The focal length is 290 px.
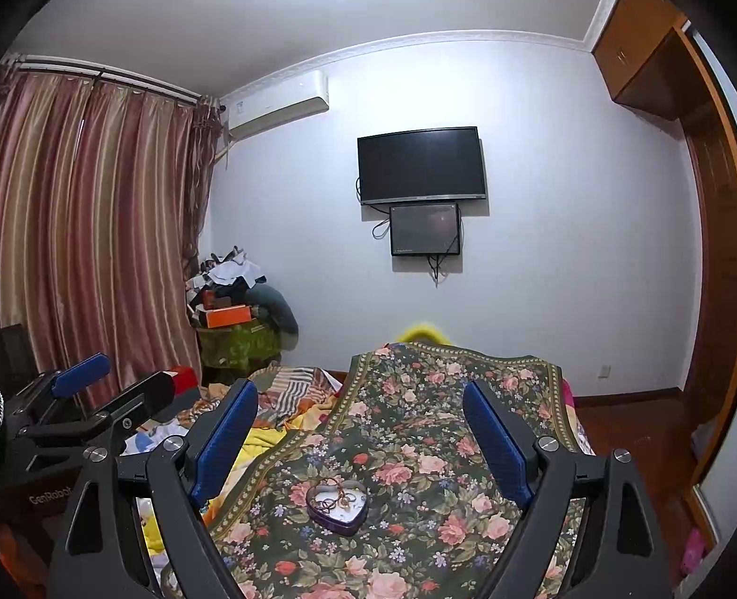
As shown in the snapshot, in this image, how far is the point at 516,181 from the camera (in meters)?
1.44

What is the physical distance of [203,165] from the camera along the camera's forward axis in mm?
1920

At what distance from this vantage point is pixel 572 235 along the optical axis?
1.37m

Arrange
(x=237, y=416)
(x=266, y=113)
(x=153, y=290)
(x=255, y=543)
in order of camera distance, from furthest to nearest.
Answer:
1. (x=266, y=113)
2. (x=153, y=290)
3. (x=255, y=543)
4. (x=237, y=416)

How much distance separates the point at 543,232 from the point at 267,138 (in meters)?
2.02

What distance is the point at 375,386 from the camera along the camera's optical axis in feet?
2.87

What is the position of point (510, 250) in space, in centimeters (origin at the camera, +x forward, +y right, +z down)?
(151.6, 81.6, -28.2)

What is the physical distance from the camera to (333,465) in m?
0.50

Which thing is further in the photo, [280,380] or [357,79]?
[357,79]

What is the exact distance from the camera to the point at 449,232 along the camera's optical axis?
5.059 feet

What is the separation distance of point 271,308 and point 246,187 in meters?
1.00

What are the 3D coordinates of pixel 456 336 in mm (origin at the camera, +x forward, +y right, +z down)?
(1704, 532, 221)

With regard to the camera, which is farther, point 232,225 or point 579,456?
point 232,225

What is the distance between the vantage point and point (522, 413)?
2.483 feet

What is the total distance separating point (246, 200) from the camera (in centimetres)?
201.5

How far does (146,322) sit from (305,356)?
1.16 m

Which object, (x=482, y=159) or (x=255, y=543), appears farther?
(x=482, y=159)

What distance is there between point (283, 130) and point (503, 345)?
211.6 cm

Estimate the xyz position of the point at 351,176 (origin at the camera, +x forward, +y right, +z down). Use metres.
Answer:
(1.743, -0.100, -0.786)

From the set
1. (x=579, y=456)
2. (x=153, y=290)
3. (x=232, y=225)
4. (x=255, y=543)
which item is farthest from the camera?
(x=232, y=225)

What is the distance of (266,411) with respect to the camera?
1039 mm

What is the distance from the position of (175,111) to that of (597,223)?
311.8 cm

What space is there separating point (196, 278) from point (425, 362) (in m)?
1.76
